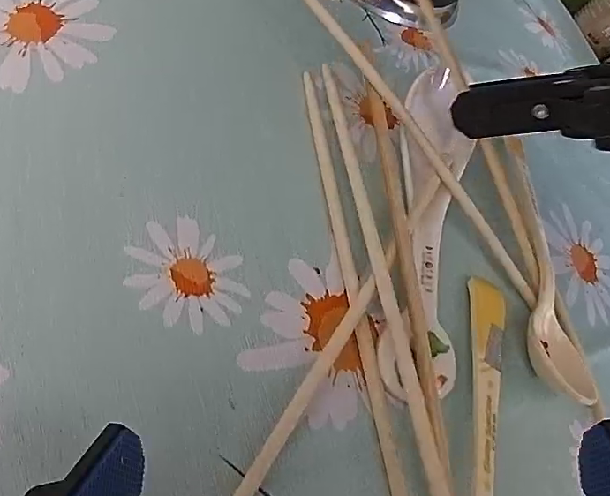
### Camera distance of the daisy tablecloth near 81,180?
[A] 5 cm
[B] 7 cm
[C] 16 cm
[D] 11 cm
[C]

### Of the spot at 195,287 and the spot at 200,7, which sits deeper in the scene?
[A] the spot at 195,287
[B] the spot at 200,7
[B]

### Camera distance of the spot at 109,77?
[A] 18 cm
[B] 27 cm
[A]

